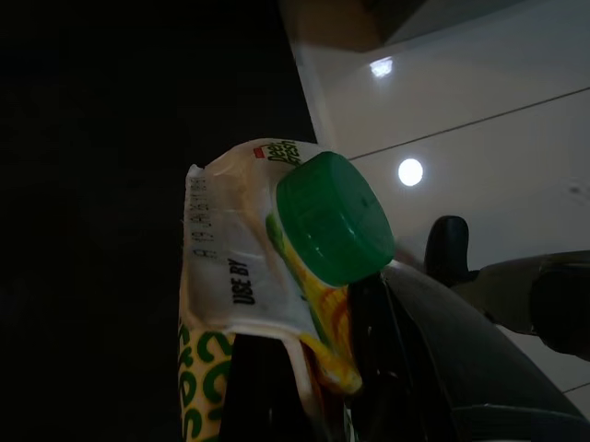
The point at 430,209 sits 650 millimetres from the camera.
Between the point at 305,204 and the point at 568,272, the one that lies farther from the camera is the point at 568,272.
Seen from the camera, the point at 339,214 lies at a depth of 69 millimetres.
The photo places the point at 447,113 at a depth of 642 millimetres.
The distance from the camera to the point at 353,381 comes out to 66 millimetres.
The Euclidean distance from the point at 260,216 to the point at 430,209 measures 620 millimetres.
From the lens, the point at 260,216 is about 77 millimetres away.
